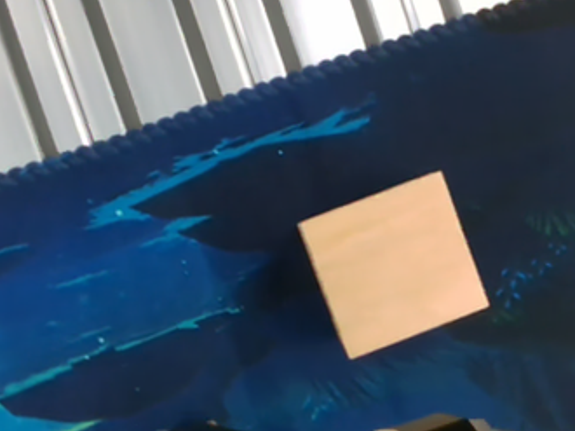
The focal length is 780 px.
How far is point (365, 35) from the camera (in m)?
0.376
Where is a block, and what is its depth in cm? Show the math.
Pixel: (389, 250)
Opposite edges: (323, 291), (464, 239)
Apparent size = sqrt((464 - 323)**2 + (291 - 239)**2) = 150 px
True size ~ 6.1 cm
Depth = focal length * true size / apparent size = 780 * 6.1 / 150 = 31.7 cm
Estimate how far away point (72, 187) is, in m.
0.368
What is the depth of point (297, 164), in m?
0.374
